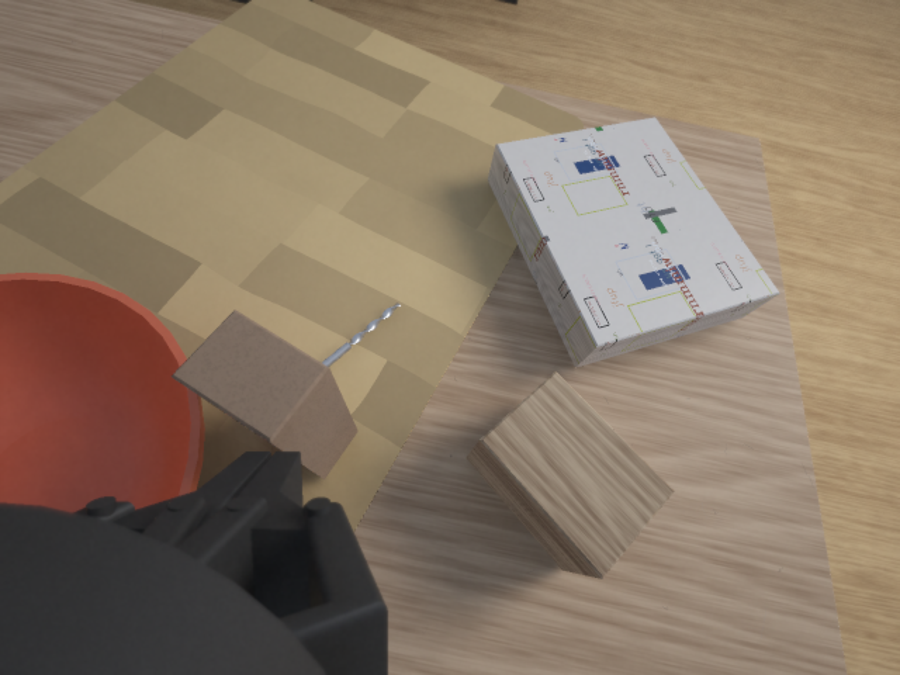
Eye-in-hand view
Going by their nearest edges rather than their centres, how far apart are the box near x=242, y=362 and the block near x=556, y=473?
5.0 centimetres
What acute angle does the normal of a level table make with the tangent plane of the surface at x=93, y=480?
90°
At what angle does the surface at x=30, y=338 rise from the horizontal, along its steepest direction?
56°
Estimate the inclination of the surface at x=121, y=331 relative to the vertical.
28°
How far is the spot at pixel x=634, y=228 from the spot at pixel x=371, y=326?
14.5 centimetres
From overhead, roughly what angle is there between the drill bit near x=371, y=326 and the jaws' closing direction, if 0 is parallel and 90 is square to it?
46°
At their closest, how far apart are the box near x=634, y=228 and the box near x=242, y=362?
11.1 centimetres
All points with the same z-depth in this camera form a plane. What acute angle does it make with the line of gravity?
65°
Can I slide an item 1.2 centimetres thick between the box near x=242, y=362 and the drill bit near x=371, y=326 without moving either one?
no
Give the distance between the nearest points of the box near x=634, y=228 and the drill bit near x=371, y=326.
7.5 centimetres
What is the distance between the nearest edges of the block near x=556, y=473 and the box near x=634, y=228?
2.9 centimetres
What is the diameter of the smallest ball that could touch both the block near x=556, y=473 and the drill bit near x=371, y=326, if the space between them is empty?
7.5 centimetres
